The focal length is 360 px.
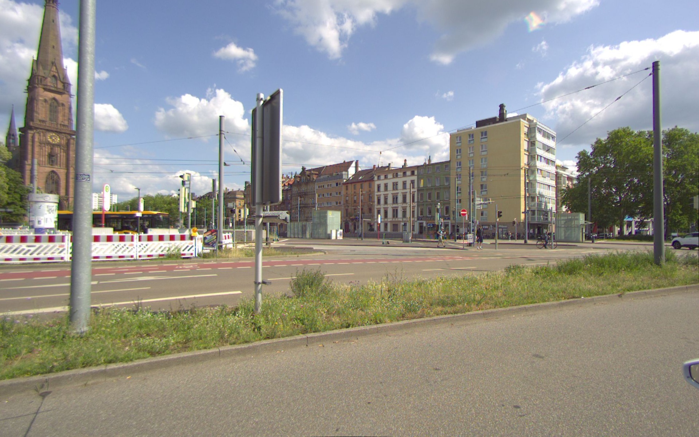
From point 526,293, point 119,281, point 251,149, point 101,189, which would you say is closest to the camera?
point 251,149

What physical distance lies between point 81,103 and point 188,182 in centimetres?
1789

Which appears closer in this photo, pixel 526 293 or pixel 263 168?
pixel 263 168

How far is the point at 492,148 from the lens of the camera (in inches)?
2915

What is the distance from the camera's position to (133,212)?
109ft

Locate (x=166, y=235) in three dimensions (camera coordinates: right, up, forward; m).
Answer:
(-7.59, -0.58, 14.68)

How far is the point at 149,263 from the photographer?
1278cm

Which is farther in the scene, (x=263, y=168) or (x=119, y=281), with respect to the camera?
(x=119, y=281)

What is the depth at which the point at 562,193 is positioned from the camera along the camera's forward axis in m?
70.0

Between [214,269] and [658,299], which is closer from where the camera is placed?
[658,299]

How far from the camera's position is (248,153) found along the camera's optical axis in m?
6.07

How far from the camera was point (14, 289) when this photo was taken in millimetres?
7869

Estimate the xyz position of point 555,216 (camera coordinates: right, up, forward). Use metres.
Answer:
(31.31, 0.65, 55.09)

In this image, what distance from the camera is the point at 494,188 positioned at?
242ft

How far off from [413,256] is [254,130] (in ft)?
45.1

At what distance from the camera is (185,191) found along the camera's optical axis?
21300mm

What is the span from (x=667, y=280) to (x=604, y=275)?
1.37 meters

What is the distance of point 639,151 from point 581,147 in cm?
1371

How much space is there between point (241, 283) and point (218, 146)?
12.0 metres

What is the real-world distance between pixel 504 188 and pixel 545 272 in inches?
2643

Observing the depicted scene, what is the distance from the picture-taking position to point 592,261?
12607 millimetres

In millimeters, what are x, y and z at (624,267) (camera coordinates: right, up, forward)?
(8149, -1327, 10743)

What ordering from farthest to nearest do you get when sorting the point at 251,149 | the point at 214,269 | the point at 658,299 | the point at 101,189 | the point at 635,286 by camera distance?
1. the point at 101,189
2. the point at 214,269
3. the point at 635,286
4. the point at 658,299
5. the point at 251,149
